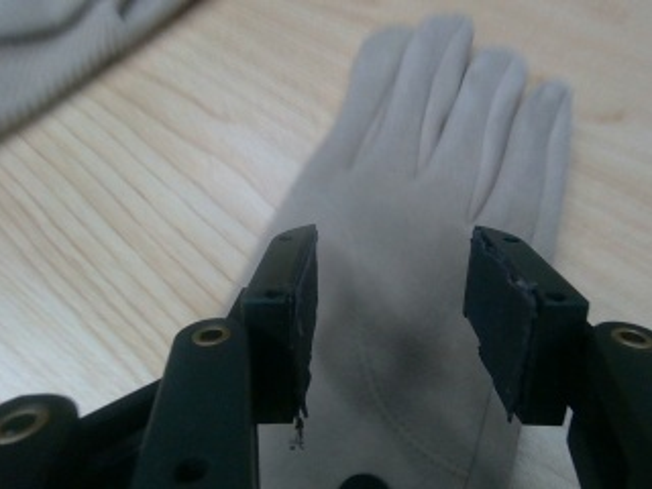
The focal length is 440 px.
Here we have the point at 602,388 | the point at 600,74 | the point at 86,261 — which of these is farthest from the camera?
the point at 600,74

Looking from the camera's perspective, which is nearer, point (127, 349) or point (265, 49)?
point (127, 349)

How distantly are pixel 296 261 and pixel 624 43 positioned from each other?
0.190 meters

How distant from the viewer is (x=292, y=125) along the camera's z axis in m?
0.169

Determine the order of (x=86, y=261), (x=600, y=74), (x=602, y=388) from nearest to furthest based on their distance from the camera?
(x=602, y=388)
(x=86, y=261)
(x=600, y=74)

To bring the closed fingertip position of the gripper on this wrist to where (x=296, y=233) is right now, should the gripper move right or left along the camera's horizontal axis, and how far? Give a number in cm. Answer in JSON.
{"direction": "left", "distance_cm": 2.1}

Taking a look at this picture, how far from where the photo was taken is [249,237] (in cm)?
14.7

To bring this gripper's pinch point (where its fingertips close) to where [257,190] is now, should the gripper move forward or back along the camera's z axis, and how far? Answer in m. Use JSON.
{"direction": "forward", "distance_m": 0.044}

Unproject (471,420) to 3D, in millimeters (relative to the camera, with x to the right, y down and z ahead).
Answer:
(39, 47, 116)

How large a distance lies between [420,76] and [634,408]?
5.99 inches

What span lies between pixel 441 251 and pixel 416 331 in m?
0.025

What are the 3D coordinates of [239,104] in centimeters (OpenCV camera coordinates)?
(-3.4, -5.5, 17.5)

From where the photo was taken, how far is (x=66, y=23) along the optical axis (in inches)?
7.64

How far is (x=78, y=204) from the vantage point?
156 millimetres

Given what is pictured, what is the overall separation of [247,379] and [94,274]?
0.341 feet

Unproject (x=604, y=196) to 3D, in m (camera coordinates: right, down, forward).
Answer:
(0.097, -0.017, 0.149)

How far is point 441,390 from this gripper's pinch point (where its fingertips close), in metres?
0.039

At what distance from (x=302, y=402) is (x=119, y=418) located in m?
0.029

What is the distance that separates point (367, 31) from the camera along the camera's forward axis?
7.59 inches

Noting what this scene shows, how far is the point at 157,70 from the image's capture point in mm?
185

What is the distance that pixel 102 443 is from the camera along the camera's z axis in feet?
0.205

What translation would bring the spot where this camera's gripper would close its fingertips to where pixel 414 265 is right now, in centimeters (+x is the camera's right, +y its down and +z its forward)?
(1.2, 0.0, 2.3)

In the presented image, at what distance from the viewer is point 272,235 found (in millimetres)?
147

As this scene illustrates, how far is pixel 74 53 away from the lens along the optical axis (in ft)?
0.624

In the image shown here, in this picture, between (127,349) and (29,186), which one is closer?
(127,349)

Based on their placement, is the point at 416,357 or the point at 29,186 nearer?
the point at 416,357

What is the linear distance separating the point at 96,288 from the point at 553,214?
0.489 ft
